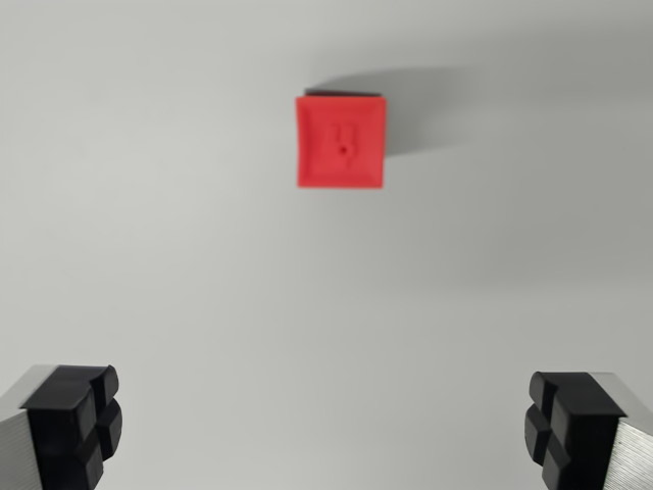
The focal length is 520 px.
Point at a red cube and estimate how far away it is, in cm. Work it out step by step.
Location: (341, 127)
Endpoints: (341, 95), (341, 187)
Size in pixels = 187 - 95 = 92 px
Actual size ~ 5.4 cm
Depth = focal length * actual size / size in pixels = 520 * 5.4 / 92 = 30.5 cm
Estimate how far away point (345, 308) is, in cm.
45.8
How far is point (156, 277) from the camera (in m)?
0.451
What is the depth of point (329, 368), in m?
0.473
